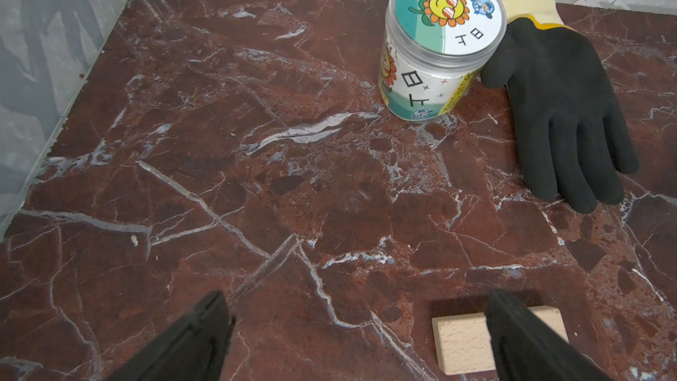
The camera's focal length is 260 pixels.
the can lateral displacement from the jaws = 6 cm to the right
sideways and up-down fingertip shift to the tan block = 7 cm to the right, 10 cm down
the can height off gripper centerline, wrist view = 8 cm up
